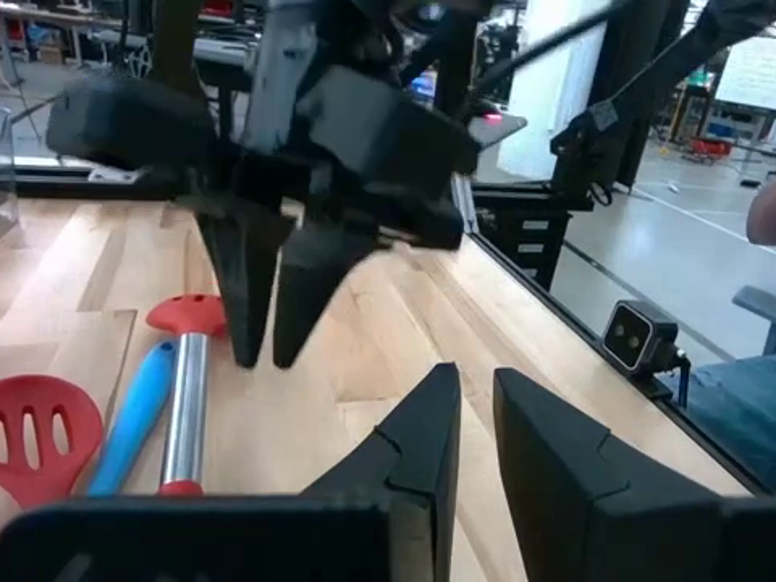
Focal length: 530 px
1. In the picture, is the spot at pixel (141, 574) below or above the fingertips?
In the picture, the spot at pixel (141, 574) is below the fingertips.
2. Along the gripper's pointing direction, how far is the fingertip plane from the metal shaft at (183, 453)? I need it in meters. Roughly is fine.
Around 0.12 m forward.
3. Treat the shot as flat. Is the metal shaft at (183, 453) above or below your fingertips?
The metal shaft at (183, 453) appears below the fingertips in the shot.
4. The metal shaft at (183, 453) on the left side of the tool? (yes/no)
Yes
